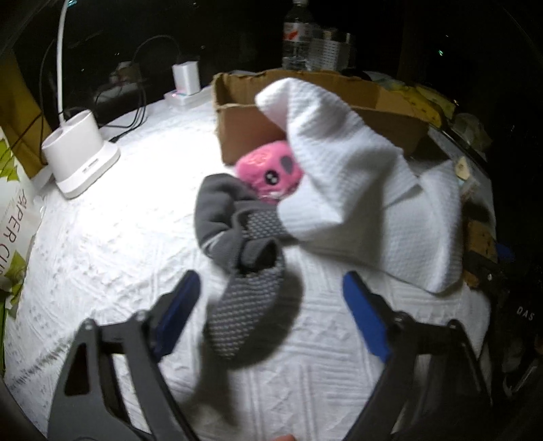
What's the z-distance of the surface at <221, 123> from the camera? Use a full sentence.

As far as I can tell, the surface at <221, 123> is 165 mm from the camera.

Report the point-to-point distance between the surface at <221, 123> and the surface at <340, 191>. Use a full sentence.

The estimated distance from the surface at <340, 191> to the surface at <221, 123> is 118 mm.

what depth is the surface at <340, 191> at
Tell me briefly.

The depth at the surface at <340, 191> is 114 mm.

